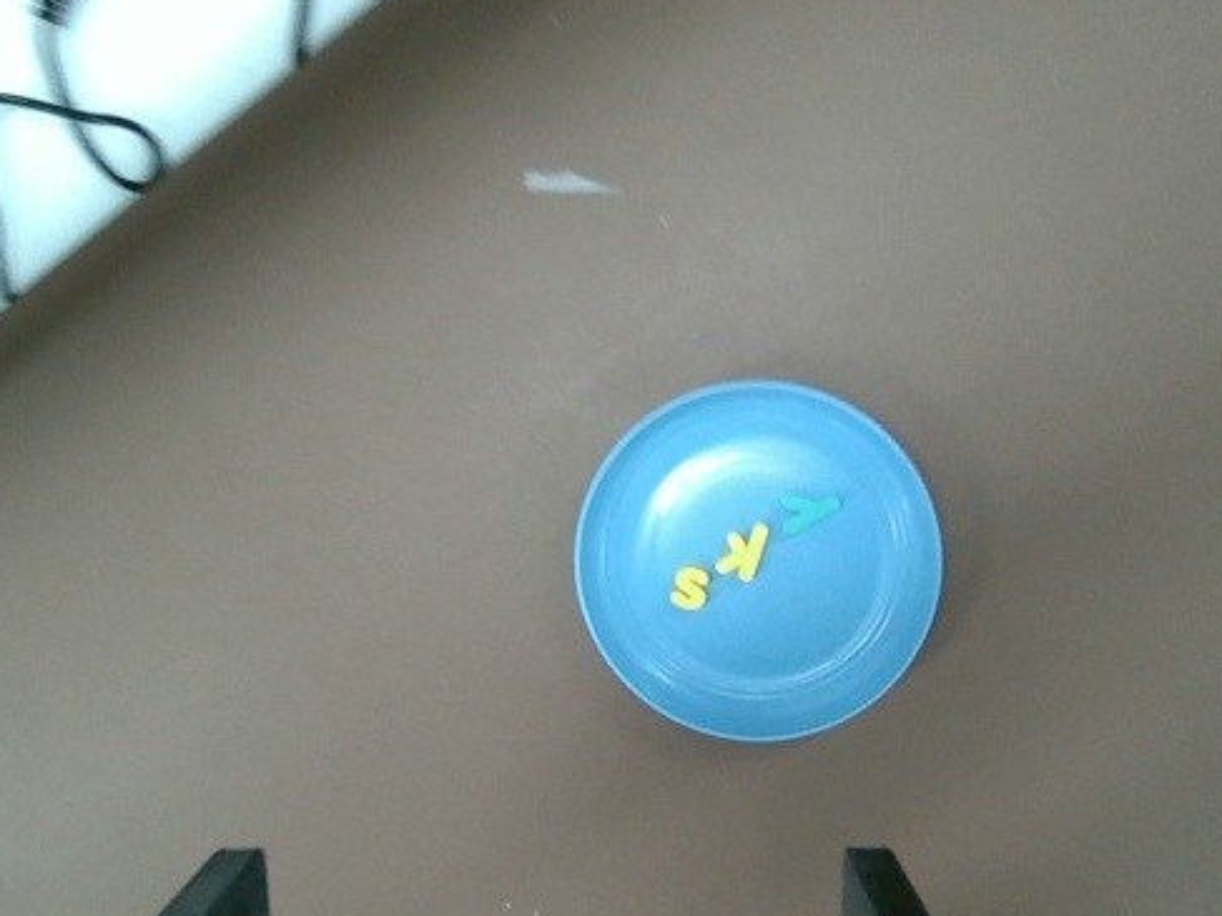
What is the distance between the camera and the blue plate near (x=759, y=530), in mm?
roughly 539 millimeters
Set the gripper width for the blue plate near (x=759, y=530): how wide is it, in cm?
roughly 19.6 centimeters
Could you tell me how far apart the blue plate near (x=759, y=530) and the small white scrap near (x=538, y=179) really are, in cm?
roughly 23.2 centimeters
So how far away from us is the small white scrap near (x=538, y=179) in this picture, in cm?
roughly 54.5 centimeters
